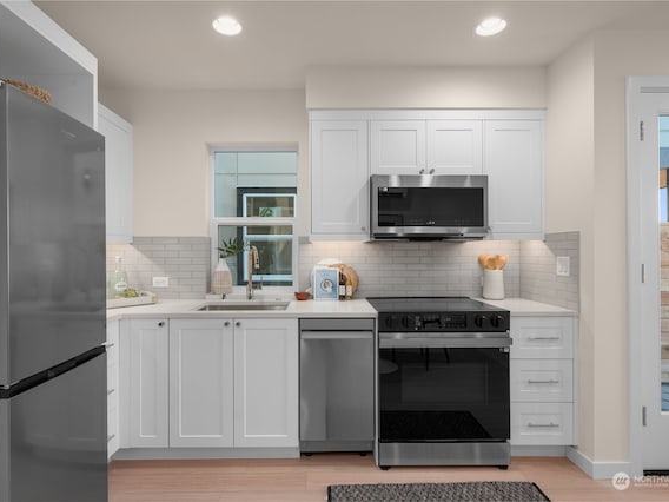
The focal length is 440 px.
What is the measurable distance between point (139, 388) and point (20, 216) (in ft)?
5.88

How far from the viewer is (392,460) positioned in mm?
2692

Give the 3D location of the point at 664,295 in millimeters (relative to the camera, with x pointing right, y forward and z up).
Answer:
(1911, 2628, -256)

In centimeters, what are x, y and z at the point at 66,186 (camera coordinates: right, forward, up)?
(-89, 146, 21)

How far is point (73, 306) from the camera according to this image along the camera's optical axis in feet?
4.96

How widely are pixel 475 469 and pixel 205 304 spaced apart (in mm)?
2094

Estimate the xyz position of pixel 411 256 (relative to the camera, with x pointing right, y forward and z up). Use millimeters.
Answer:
(597, 3466, -41)

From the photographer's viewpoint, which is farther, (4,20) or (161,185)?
(161,185)

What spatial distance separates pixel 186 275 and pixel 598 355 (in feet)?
9.30

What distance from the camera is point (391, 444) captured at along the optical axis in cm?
269

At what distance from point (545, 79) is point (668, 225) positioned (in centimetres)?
124

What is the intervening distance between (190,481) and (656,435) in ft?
8.84

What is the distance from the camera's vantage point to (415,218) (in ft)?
9.81

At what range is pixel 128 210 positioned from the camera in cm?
332

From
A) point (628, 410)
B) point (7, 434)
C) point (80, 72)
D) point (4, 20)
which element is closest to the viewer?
point (7, 434)

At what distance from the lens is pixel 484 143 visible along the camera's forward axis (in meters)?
3.12

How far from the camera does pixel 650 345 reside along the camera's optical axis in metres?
2.60

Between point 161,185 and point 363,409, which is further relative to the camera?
point 161,185

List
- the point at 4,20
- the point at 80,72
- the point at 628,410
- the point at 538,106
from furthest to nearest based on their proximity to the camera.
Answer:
the point at 538,106
the point at 628,410
the point at 80,72
the point at 4,20

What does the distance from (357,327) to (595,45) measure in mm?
2150

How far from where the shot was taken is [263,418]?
2.75 m

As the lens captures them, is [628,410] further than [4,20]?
Yes

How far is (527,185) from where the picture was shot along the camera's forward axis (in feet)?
10.3
